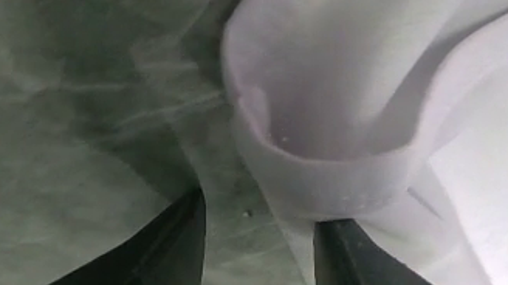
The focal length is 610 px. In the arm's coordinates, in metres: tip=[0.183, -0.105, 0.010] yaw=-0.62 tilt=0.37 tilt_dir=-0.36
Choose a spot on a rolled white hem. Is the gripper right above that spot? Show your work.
Rolled white hem: pixel (330, 174)
Going straight down, the gripper lands at: (249, 188)
Error right in the image ~ 0.015 m
Error up in the image ~ 0.017 m
Image right, in the arm's axes = (cos(yaw), sin(yaw)) = (cos(-0.62), sin(-0.62)) = (0.814, -0.581)
Image up, in the arm's axes = (-sin(yaw), cos(yaw)) = (0.581, 0.814)
Move = error right * image right + error up * image up = 0.015 * (0.814, -0.581) + 0.017 * (0.581, 0.814) = (0.022, 0.005) m
Target = tip + move = (0.183, -0.105) + (0.022, 0.005) = (0.205, -0.100) m
Length of the move = sqrt(0.022**2 + 0.005**2) = 0.023 m
Lined up (within 0.02 m)? 0.023 >= 0.02, so no
